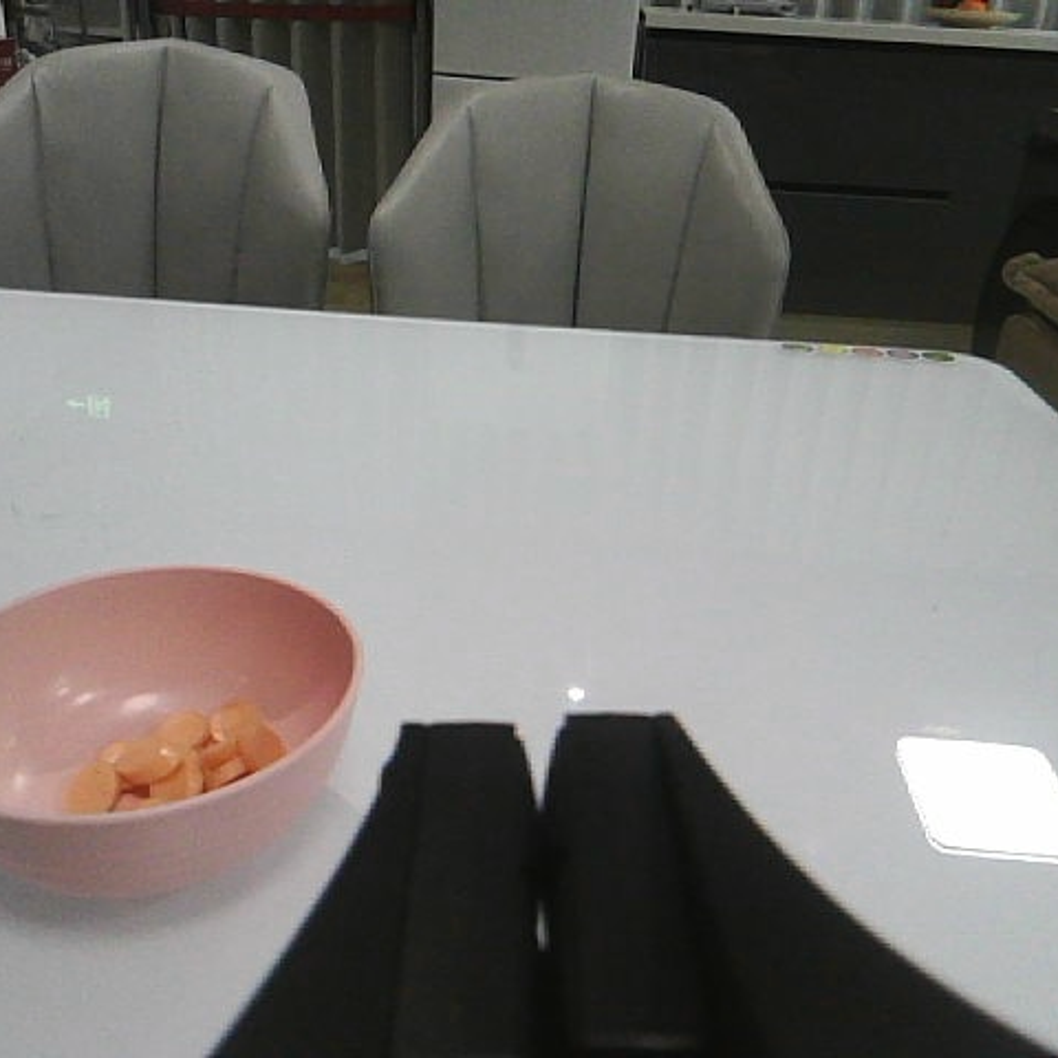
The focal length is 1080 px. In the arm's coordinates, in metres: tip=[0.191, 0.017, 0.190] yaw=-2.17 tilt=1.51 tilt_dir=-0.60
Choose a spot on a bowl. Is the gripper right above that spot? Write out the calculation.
Bowl: at (82, 666)
Where the gripper would land: (541, 801)
Error right in the picture: about -0.151 m
Error up in the picture: about 0.224 m
Picture right, in the arm's axes = (cos(yaw), sin(yaw)) = (cos(-2.17), sin(-2.17)) = (-0.564, -0.826)
Picture up, in the arm's axes = (-sin(yaw), cos(yaw)) = (0.826, -0.564)
Move = error right * picture right + error up * picture up = -0.151 * (-0.564, -0.826) + 0.224 * (0.826, -0.564) = (0.270, -0.002) m
Goal = tip + move = (0.191, 0.017) + (0.270, -0.002) = (0.461, 0.015) m
Distance to move = sqrt(0.270^2 + (-0.002)^2) = 0.270 m
Lined up (within 0.02 m)? 0.270 >= 0.02, so no
